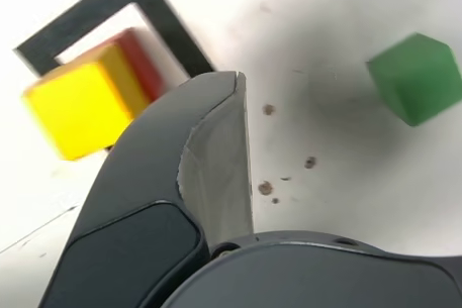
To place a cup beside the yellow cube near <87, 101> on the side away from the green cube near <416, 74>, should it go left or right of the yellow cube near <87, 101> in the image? Left.
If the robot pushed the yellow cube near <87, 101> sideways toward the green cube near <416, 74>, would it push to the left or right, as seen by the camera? Right.
